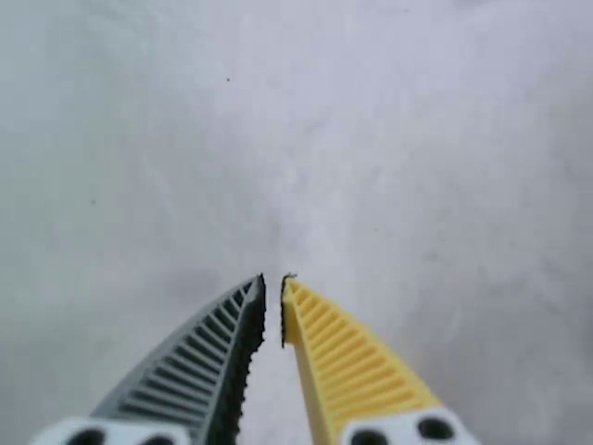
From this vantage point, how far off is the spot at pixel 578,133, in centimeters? 15.0
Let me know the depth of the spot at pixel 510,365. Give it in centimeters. 14.8
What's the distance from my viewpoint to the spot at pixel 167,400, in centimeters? 8.2
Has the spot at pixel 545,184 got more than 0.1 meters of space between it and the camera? Yes
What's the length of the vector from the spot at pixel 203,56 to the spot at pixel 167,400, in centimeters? 11.6
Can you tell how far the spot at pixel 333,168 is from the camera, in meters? 0.149
